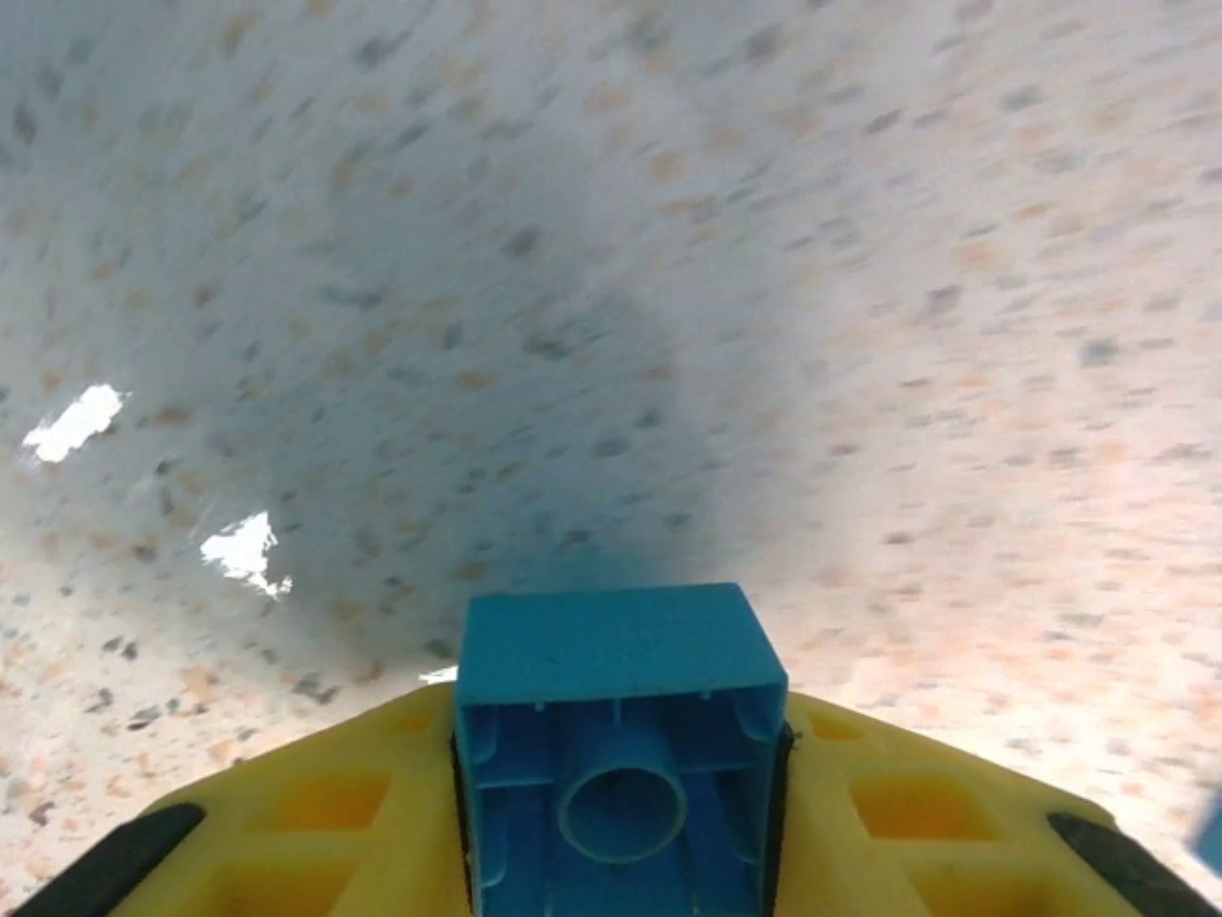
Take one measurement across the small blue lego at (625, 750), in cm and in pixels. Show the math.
Physical size ≈ 3.2 cm
Edge pixels: (457, 750), (787, 750)
Apparent size = 787 - 457 = 330 px
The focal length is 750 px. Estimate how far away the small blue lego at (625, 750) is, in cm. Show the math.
Depth = focal length * physical size / apparent size = 750 * 3.2 / 330 = 7.3 cm
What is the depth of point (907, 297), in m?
0.101
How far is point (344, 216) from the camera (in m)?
0.084
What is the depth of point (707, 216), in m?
0.092
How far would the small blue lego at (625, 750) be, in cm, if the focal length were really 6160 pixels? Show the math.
Depth = focal length * physical size / apparent size = 6160 * 3.2 / 330 = 59.7 cm
